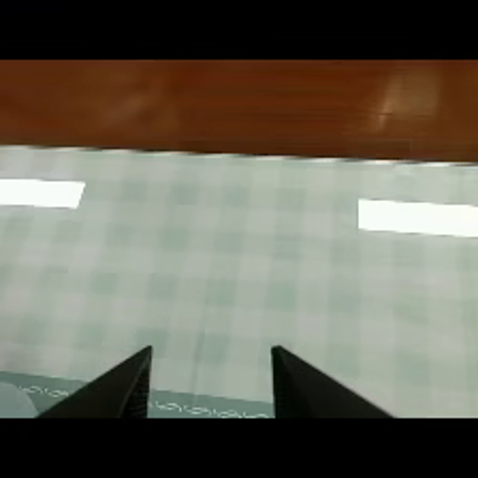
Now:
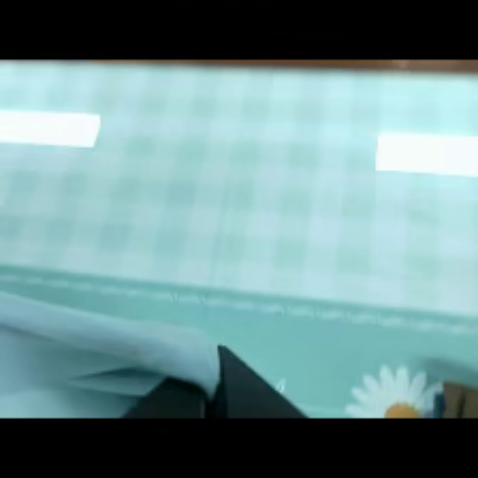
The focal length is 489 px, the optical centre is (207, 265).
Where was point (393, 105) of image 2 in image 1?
[390, 202]
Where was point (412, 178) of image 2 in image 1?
[412, 278]
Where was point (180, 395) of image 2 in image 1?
on the gripper
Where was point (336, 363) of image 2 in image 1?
out of view
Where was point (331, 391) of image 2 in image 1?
out of view
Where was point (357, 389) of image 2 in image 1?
out of view
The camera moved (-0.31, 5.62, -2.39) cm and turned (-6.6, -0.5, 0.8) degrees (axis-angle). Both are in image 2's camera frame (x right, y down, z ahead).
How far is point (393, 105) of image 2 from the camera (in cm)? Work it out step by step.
In image 1: (390, 202)
Lens distortion: small
With the camera's turn undone = (390, 202) rotated by (6.6, 0.5, -0.8) degrees = (398, 141)
Disparity in y = 141 − 105 = 36 px
Pixels from centre = 141 − 265 = -124 px
Depth = (focal length × move down − pixels from centre × move ahead) ÷ disparity = (489 × 5.62 − (-124) × (-2.39)) ÷ 36 = (2748.18 − 296.36) ÷ 36 = 2451.82 ÷ 36 = 68.1 cm
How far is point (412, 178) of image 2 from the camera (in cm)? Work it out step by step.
In image 1: (412, 278)
Lens distortion: small
With the camera's turn undone = (412, 278) rotated by (6.6, 0.5, -0.8) degrees = (418, 219)
Disparity in y = 219 − 178 = 41 px
Pixels from centre = 219 − 265 = -46 px
Depth = (focal length × move down − pixels from centre × move ahead) ÷ disparity = (489 × 5.62 − (-46) × (-2.39)) ÷ 41 = (2748.18 − 109.94) ÷ 41 = 2638.24 ÷ 41 = 64.3 cm
